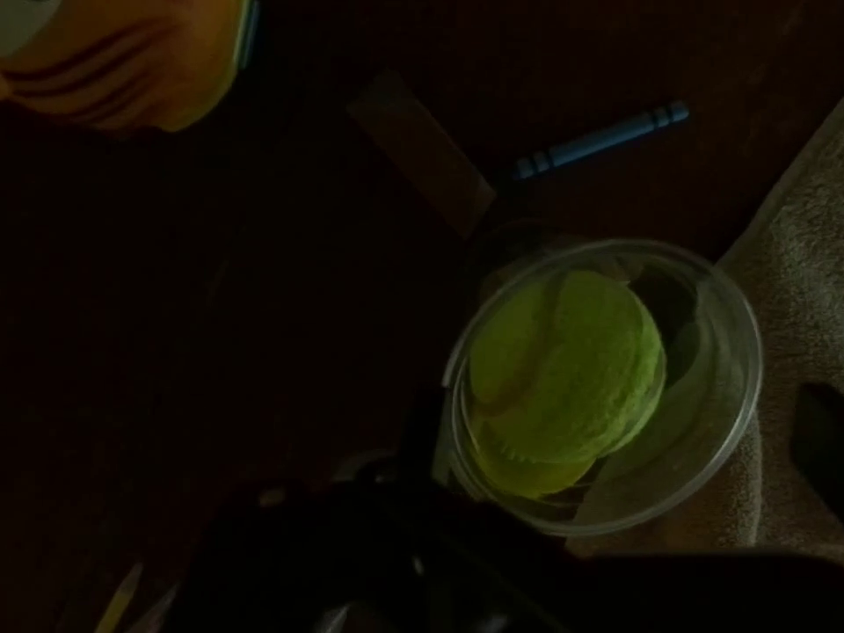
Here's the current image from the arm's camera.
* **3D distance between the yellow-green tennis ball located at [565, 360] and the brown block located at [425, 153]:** 10cm
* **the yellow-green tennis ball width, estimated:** 6cm
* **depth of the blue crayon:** 26cm
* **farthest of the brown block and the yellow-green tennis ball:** the brown block
